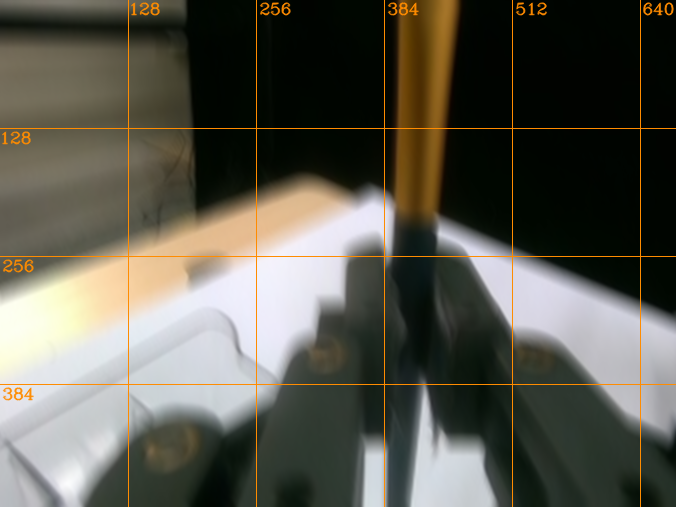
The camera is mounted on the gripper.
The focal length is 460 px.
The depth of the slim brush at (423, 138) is 7.7cm.
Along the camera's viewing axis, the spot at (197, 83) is 121.8cm out.
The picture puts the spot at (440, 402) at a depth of 8.2cm.
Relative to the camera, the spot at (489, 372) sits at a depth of 7.3cm.
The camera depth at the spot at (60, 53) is 127.5cm.
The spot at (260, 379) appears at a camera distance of 20.3cm.
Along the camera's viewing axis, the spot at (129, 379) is 18.1cm out.
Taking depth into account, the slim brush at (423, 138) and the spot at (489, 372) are 4.0cm apart.
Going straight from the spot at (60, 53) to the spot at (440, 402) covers 153.2cm.
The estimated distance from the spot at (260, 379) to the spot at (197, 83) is 118.0cm.
